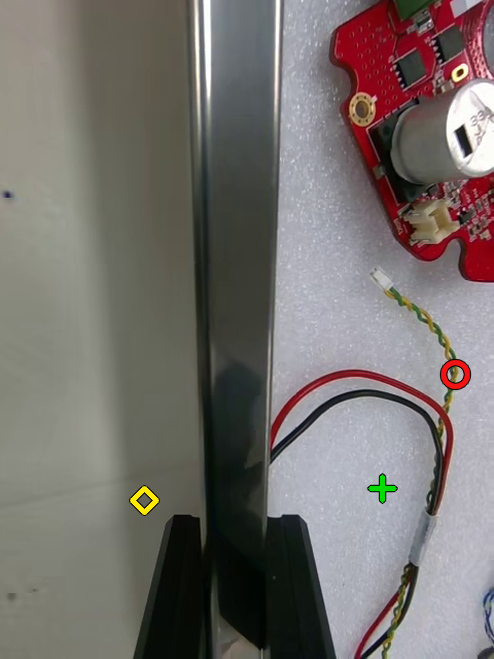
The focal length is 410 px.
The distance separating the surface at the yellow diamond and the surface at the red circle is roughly 12.8 cm.
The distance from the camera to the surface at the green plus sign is 17.1 cm.
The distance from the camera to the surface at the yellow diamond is 12.8 cm.
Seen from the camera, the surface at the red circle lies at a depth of 16.3 cm.
